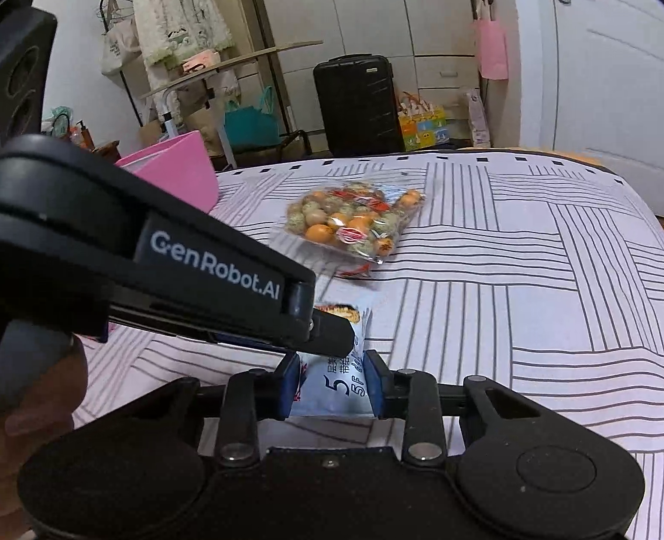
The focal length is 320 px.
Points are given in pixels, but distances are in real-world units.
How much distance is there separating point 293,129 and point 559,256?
167.0 centimetres

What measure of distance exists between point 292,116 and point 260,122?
9.70 inches

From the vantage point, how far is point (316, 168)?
0.46 meters

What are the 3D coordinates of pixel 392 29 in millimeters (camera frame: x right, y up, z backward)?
(305, 1226, -1264)

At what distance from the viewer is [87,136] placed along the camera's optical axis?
3.499ft

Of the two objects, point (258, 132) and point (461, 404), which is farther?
point (258, 132)

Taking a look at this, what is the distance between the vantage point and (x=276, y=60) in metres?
1.42

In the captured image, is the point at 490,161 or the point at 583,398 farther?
the point at 490,161

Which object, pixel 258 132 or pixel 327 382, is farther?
pixel 258 132

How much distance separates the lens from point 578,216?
24.9 cm

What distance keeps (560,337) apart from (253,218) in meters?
0.33

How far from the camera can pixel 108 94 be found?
4.431 feet

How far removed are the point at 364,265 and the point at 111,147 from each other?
148.5 cm

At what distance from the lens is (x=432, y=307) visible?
0.21 m

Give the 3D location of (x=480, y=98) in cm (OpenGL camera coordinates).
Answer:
(75.7, 88.8, -134.6)

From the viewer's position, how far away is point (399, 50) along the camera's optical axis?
4.396ft

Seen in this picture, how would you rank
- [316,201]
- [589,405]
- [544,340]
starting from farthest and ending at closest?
[316,201], [544,340], [589,405]

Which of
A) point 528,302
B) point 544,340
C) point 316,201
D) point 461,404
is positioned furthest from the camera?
point 316,201

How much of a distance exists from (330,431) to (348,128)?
153.4 centimetres

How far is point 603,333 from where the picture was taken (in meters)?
0.15

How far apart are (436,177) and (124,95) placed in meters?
2.04

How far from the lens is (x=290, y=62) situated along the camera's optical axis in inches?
55.94

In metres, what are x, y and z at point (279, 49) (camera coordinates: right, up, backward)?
(-0.145, 0.623, -0.735)
